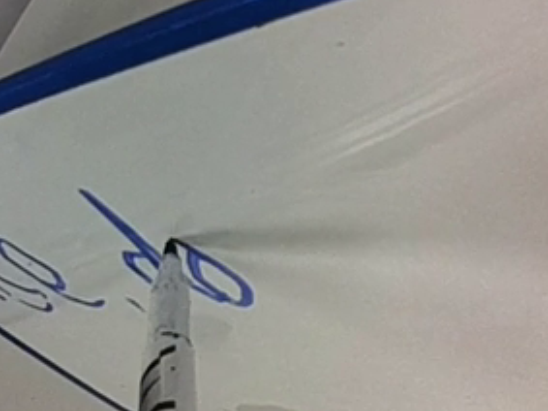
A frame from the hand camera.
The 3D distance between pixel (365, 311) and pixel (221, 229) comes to 4.1 centimeters.
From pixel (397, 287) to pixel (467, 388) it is 5.9 centimeters.
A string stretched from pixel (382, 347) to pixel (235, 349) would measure 5.1 centimeters.
